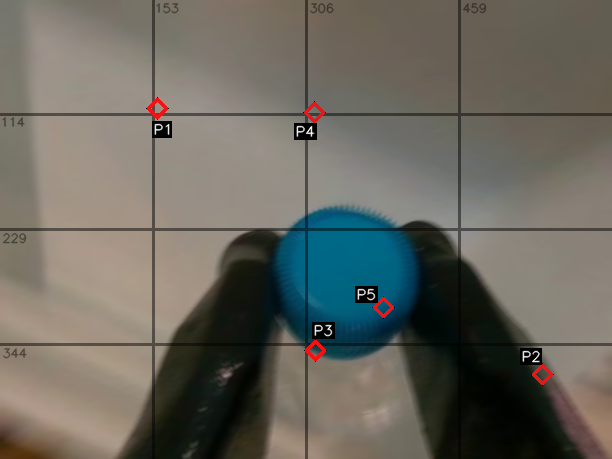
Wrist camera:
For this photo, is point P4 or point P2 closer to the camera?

point P2

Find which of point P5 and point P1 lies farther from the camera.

point P1

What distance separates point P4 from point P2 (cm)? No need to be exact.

14

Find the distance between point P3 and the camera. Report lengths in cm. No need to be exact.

8

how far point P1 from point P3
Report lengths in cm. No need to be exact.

16

